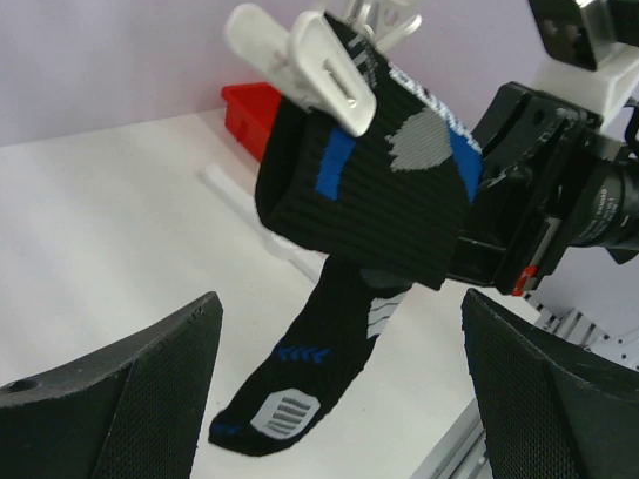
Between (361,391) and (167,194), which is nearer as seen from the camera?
(361,391)

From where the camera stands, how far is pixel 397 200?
0.182m

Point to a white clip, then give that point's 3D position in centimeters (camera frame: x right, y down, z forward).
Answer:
(314, 65), at (-0.2, -5.4, 14.4)

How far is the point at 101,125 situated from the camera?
765mm

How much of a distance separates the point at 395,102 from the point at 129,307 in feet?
1.632

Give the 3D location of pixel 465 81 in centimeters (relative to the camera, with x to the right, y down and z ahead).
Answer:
(27.9, -30.1, 86.2)

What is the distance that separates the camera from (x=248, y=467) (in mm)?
486

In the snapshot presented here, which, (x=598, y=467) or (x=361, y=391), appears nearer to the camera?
(x=598, y=467)

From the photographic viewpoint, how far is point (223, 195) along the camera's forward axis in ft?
2.438

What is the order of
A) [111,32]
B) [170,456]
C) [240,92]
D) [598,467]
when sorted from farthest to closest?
[240,92]
[111,32]
[170,456]
[598,467]

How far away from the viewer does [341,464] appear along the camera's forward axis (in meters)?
0.518

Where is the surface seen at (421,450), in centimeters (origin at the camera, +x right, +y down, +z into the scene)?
(12.6, 26.1, 56.0)

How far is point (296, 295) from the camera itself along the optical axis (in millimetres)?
665

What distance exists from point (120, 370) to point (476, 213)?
190 millimetres

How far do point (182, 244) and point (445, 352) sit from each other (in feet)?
1.367

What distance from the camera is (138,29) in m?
0.695

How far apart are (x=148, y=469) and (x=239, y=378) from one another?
476 millimetres

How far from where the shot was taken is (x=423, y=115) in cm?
17.7
